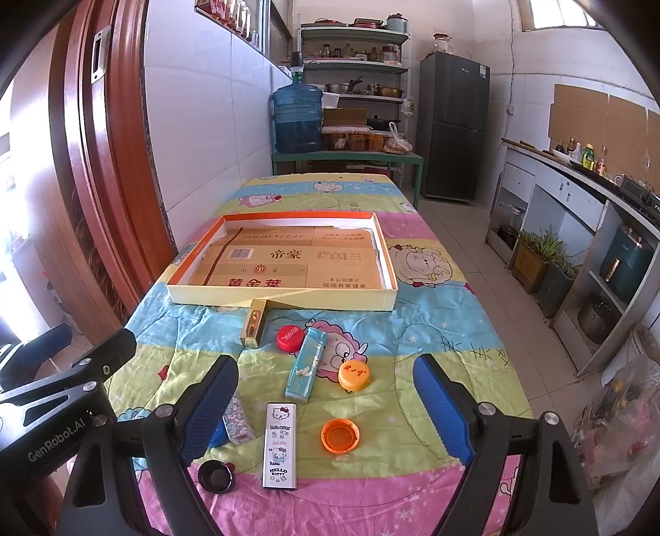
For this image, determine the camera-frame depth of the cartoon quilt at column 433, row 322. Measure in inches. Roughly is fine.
11 in
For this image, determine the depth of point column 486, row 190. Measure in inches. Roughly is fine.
79 in
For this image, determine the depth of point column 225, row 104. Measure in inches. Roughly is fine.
22 in
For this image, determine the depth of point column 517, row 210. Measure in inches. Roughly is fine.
48 in
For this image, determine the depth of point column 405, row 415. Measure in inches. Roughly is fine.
8 in
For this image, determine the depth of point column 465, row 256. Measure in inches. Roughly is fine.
55 in
